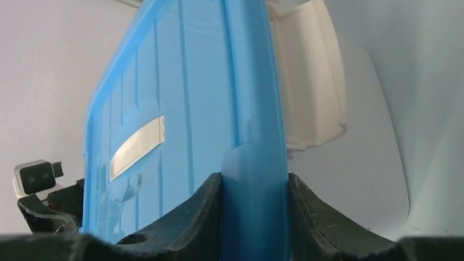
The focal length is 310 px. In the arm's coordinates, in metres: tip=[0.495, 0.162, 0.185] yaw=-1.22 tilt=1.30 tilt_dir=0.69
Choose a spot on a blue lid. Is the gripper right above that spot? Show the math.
Blue lid: at (190, 76)
Spot straight below the gripper: (415, 196)
Offset right in the picture ≈ -0.040 m
Offset up in the picture ≈ 0.063 m
Picture right, in the arm's axes = (cos(yaw), sin(yaw)) = (cos(-1.22), sin(-1.22)) = (0.344, -0.939)
Picture up, in the arm's axes = (-sin(yaw), cos(yaw)) = (0.939, 0.344)
Move = offset right × picture right + offset up × picture up = -0.040 × (0.344, -0.939) + 0.063 × (0.939, 0.344) = (0.045, 0.059) m
Goal = tip + move = (0.495, 0.162) + (0.045, 0.059) = (0.540, 0.221) m
Length of the move = √(0.045² + 0.059²) = 0.074 m
Lined up (within 0.02 m)? 0.074 ≥ 0.02, so no
